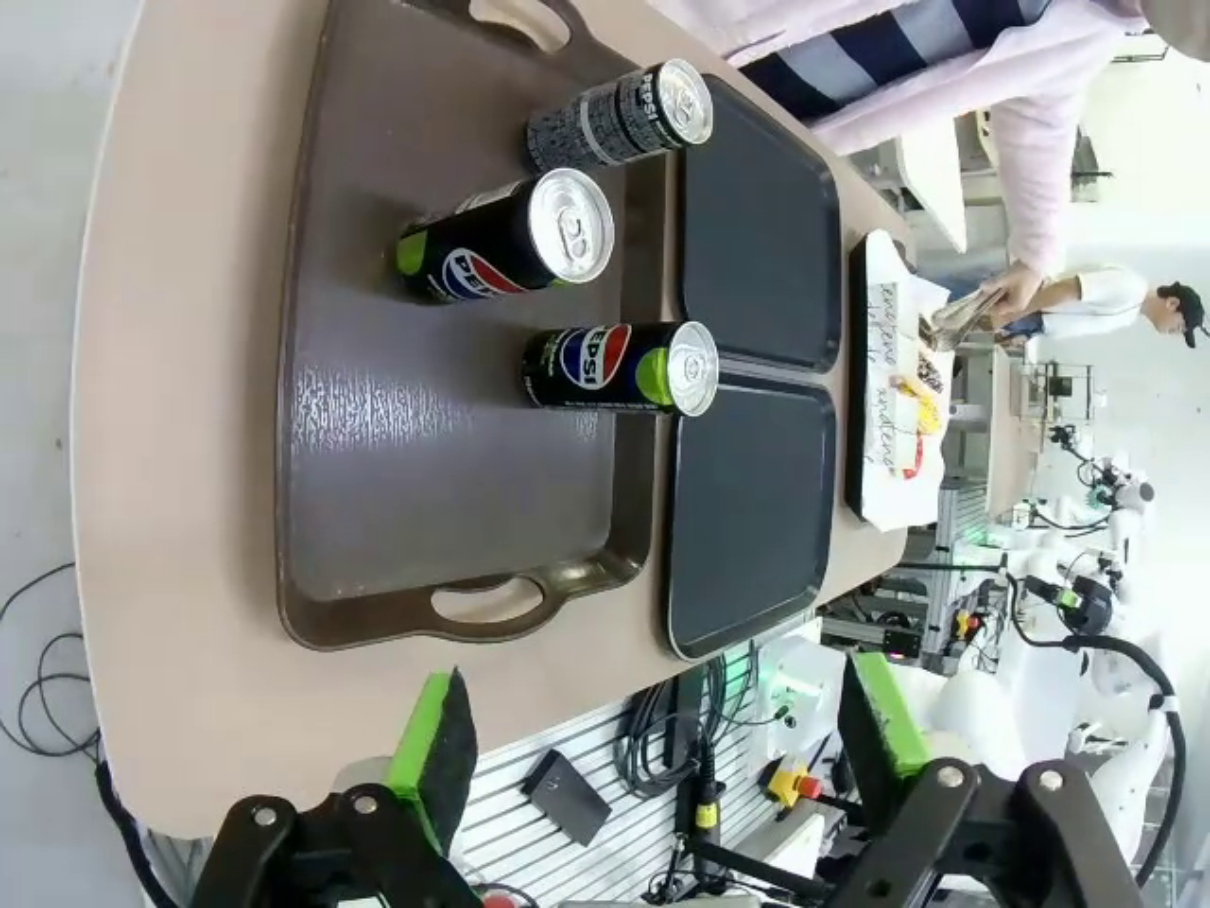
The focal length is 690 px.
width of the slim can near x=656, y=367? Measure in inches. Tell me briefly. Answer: 1.8 inches or so.
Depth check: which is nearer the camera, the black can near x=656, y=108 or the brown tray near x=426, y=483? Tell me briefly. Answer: The black can, it seems.
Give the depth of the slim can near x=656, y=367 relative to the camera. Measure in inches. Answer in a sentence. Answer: I'd estimate 13.7 inches.
